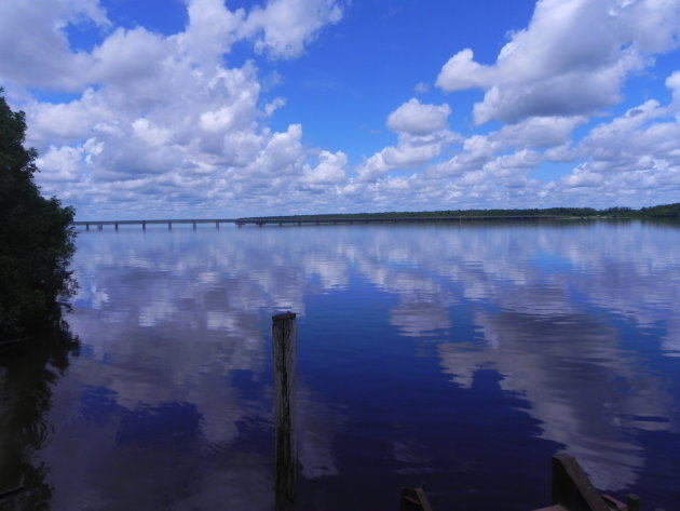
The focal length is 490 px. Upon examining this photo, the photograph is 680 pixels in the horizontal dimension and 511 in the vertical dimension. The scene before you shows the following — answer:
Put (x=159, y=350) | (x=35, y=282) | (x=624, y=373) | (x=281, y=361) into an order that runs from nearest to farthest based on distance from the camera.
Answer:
(x=281, y=361)
(x=624, y=373)
(x=159, y=350)
(x=35, y=282)

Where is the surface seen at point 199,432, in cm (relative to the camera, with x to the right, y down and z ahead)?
(-402, 505, 1398)

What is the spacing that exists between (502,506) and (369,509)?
281 centimetres

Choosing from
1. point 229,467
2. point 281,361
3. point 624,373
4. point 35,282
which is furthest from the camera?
point 35,282

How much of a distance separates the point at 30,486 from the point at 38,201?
77.2ft

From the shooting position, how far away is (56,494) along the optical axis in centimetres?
1106

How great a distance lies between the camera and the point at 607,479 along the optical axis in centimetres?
1112

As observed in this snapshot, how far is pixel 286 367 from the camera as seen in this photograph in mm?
10117

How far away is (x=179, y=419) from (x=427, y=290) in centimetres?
2559

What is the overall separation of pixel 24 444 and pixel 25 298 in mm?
12580

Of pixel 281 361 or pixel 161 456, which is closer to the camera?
pixel 281 361

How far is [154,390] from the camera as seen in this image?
17.4 meters

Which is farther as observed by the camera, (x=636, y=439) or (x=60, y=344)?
(x=60, y=344)

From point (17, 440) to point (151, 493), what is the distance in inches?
215

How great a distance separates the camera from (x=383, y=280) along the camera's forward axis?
43500 millimetres

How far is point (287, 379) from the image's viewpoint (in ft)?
33.4

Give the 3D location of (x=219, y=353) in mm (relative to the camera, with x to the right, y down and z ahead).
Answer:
(-5346, 4363, 21766)

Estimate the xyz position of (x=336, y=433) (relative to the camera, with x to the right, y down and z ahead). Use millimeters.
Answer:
(-106, 4989, 13727)

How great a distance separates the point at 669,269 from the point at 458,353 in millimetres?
38285

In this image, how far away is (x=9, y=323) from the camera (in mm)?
23812

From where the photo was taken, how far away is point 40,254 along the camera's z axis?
26.9 metres

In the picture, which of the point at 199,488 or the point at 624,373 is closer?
the point at 199,488

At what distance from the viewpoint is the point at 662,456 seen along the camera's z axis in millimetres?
12016
